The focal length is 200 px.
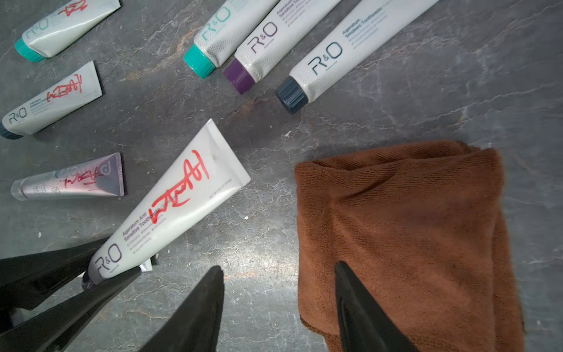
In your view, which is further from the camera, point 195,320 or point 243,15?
point 243,15

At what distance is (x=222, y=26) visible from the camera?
0.195 meters

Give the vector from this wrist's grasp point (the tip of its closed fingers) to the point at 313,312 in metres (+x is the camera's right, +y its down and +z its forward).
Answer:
(0.031, 0.061, 0.073)

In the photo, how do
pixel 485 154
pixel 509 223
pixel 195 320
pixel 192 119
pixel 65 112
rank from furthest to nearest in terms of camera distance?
pixel 65 112 > pixel 192 119 > pixel 509 223 > pixel 485 154 > pixel 195 320

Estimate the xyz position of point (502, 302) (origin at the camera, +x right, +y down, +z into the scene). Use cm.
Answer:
(16.6, 8.9, 14.5)

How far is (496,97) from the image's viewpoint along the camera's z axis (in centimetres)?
16.0

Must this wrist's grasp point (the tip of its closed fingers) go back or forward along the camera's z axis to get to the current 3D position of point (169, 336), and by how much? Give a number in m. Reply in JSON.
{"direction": "back", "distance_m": 0.030}

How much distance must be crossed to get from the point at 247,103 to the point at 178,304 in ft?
0.774

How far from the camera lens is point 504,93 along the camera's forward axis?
159 millimetres

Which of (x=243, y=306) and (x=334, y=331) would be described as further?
(x=243, y=306)

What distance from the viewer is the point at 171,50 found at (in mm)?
241

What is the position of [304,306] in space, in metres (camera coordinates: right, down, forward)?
(0.024, 0.112, 0.177)

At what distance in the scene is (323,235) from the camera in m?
0.172

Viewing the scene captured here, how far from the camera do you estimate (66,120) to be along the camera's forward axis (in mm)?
287

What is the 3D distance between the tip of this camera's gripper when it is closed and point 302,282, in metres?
0.097

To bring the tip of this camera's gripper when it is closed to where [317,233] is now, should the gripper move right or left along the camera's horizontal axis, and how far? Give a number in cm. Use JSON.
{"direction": "right", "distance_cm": 3.4}

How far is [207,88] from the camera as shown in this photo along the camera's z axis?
0.228 meters

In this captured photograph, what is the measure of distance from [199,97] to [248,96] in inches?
2.41

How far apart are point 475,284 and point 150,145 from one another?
1.108ft

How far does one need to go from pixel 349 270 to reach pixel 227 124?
0.599ft

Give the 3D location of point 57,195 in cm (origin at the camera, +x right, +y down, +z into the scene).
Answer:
(-29.3, 3.0, 26.2)

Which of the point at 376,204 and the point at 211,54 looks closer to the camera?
the point at 376,204

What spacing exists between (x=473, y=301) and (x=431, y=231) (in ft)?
0.168

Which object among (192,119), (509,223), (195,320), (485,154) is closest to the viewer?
(195,320)

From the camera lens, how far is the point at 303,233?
17.9cm

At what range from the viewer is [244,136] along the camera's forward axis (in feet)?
0.708

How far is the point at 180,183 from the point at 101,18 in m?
0.291
